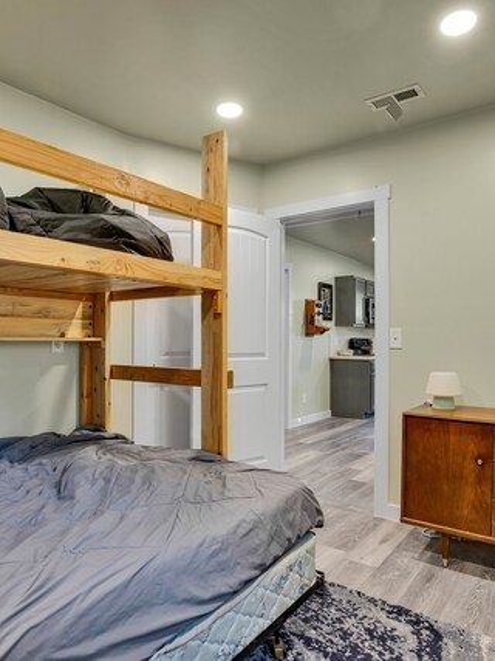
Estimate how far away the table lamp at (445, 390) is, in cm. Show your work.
Endpoints: (443, 371), (443, 410)
True span ≈ 21.9 cm
Span in the image = 410 − 371 = 39 px
Focal length ≈ 450 px
Distance = focal length × true span ÷ span in the image = 450 × 21.9 ÷ 39 = 252.7 cm
